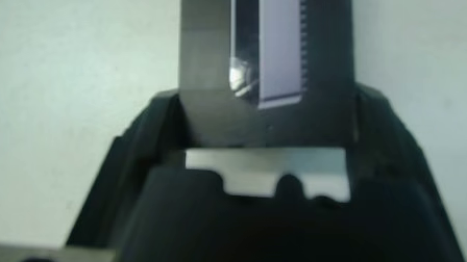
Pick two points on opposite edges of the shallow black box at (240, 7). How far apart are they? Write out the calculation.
Physical span: about 5.6 cm
Endpoints: (181, 7), (350, 7)
Span in pixels = 350 - 181 = 169 px
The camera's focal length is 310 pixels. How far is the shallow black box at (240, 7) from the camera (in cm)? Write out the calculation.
Depth = focal length * physical span / span in pixels = 310 * 5.6 / 169 = 10.3 cm
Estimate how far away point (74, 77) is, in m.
0.131
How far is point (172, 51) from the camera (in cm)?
13.5
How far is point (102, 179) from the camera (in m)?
0.073
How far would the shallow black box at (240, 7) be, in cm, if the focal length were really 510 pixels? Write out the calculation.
Depth = focal length * physical span / span in pixels = 510 * 5.6 / 169 = 16.9 cm
